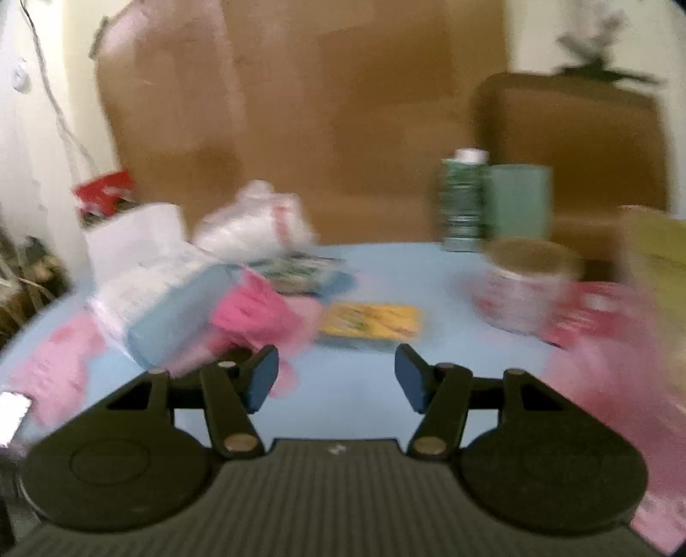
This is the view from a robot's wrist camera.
Operator: does the paper tub seen at 522,282 exceed 10 cm in distance from the camera
(Y/N)
Robot: Y
Operator: Now determine: the pink toy seen at 253,309 or the spot at pixel 544,137, which is farther from the camera?
Robot: spot at pixel 544,137
Operator: Quick check: how far is the paper tub seen at 522,282 from the pink toy seen at 253,309 in cm? Number only.
Robot: 20.6
Operator: I want to know how far the spot at pixel 531,339 is from the camera. Give it in cm. Number only.
Robot: 20.8
Operator: Which would the camera see as farther away: the spot at pixel 124,239 or the spot at pixel 325,81?
Robot: spot at pixel 325,81
Operator: dist the spot at pixel 184,250 to the spot at pixel 446,24 in cm? Number only.
Robot: 44.5
Operator: Along the viewing direction, how far away is the spot at pixel 184,250 in cm? Number only.
Robot: 35.1
